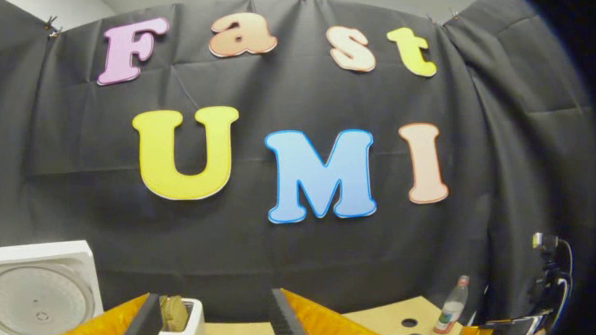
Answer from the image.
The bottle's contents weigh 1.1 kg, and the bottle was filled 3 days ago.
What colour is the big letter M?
Light blue
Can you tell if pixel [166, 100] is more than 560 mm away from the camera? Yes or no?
Yes
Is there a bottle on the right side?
Yes, there is.
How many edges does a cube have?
12 edges
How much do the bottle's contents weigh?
The bottle's contents weigh 1.1 kg.
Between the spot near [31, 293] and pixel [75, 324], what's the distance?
Approximately 133 mm
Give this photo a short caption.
Colourful letters on a black curtain
